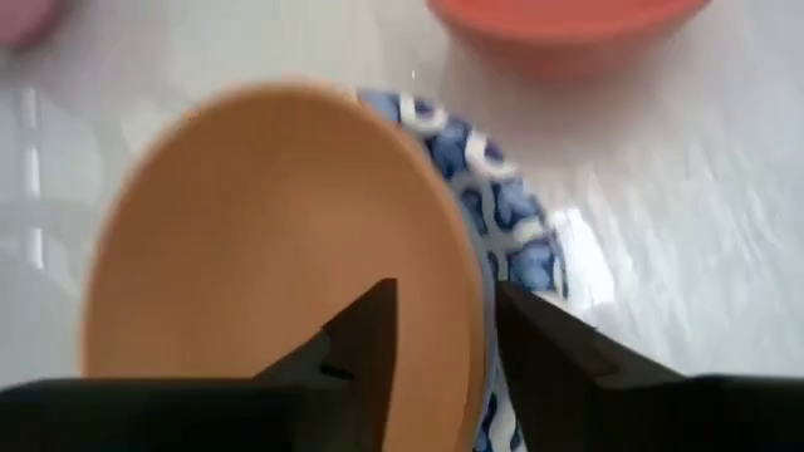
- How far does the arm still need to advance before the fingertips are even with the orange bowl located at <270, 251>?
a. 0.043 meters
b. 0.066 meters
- b
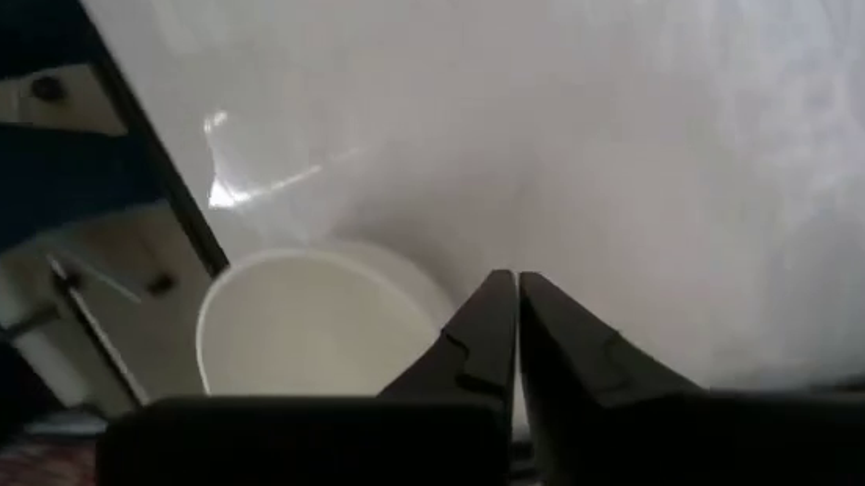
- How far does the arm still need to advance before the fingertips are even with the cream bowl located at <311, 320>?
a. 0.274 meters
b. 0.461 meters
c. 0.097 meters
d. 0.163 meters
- d
